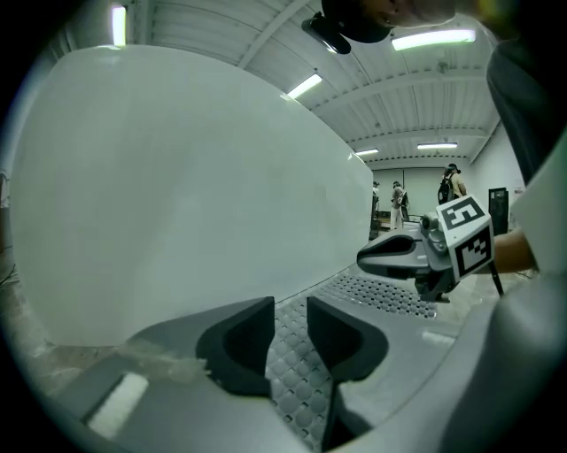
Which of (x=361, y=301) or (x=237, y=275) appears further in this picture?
(x=361, y=301)

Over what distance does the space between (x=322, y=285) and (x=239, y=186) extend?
397 millimetres

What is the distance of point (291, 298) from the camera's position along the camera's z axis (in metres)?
0.348

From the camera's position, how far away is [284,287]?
1.085 feet

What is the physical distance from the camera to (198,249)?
190mm

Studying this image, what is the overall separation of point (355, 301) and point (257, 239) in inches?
12.70

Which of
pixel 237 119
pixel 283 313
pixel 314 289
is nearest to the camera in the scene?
pixel 237 119

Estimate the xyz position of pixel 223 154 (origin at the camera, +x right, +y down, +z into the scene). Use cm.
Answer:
(-10.6, -12.6, 19.8)

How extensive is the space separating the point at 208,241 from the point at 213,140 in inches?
6.62

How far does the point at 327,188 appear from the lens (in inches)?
16.16

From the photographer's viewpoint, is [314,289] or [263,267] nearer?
[263,267]

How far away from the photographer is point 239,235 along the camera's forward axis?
0.237 meters

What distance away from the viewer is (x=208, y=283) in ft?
0.668

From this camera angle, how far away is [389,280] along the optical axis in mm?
414

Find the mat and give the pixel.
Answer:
[297, 372]

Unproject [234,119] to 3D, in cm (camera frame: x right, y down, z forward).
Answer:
(-9.5, -20.1, 19.5)

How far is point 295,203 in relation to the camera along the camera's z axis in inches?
12.70

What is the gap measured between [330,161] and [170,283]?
520 mm
